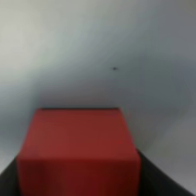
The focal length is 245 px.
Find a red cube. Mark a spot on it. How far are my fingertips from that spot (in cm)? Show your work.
Where the fingertips would meet: pixel (74, 162), depth ≈ 12.0 cm
Red cube: pixel (78, 147), depth ≈ 9.9 cm
Ahead = object depth - fingertip depth = 9.9 - 12.0 = -2.1 cm
Right of the fingertips ≈ 0.1 cm
Down from the fingertips ≈ -1.1 cm
Straight-line distance = √(ahead² + right² + down²) = √((-2.1)² + 0.1² + (-1.1)²) = 2.4 cm
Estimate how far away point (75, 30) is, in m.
0.107
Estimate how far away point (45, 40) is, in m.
0.110
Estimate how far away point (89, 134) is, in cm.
10.6
